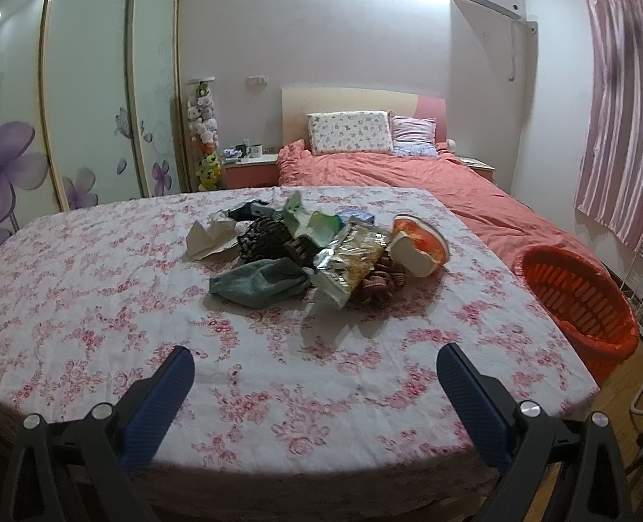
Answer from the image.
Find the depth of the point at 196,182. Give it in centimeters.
225.1 cm.
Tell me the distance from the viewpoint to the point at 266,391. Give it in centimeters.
21.3 cm.
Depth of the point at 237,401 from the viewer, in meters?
0.202 m.
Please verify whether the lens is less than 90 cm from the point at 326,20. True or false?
False.
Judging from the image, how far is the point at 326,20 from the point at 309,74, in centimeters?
53.8 cm.
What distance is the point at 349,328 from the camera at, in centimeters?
27.8 cm.
